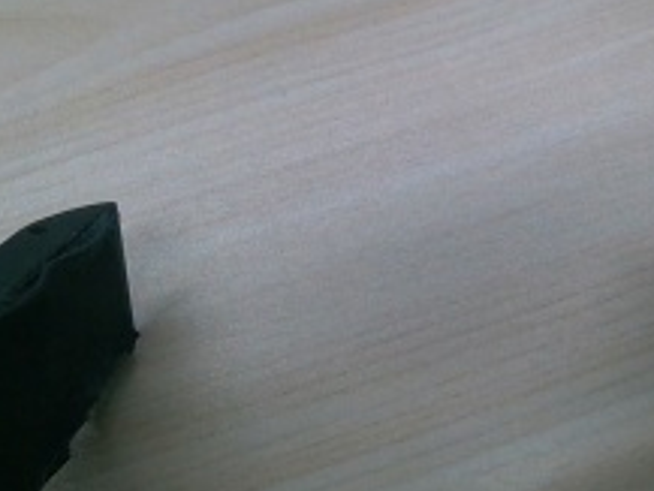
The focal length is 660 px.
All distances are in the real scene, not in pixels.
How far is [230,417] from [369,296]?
0.027 m

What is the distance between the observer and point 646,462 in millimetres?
91

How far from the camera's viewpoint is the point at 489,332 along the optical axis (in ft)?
0.327

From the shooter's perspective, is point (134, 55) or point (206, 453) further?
point (134, 55)

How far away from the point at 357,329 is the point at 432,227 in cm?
2.1

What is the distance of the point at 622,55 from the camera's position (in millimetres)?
117

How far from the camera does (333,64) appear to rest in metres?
0.121

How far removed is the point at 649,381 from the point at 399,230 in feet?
0.144

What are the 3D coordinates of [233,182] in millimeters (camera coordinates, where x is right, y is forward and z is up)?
(-16, 113, 11)

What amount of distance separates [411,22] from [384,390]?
0.069 metres

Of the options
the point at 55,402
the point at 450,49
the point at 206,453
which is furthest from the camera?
the point at 450,49

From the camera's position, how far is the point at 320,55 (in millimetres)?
121

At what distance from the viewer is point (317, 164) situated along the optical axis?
4.44 inches

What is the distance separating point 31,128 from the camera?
120 mm

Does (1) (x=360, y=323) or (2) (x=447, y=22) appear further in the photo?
(2) (x=447, y=22)

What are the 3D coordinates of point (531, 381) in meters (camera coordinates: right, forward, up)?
(0.030, 0.097, -0.020)

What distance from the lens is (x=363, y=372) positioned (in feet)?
0.326

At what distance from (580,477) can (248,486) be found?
0.046 m

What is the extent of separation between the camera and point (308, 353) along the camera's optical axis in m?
0.101

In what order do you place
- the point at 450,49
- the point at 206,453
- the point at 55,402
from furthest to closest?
the point at 450,49 > the point at 206,453 > the point at 55,402

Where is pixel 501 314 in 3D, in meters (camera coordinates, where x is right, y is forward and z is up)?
(0.027, 0.101, -0.011)

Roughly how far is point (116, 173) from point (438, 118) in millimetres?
57
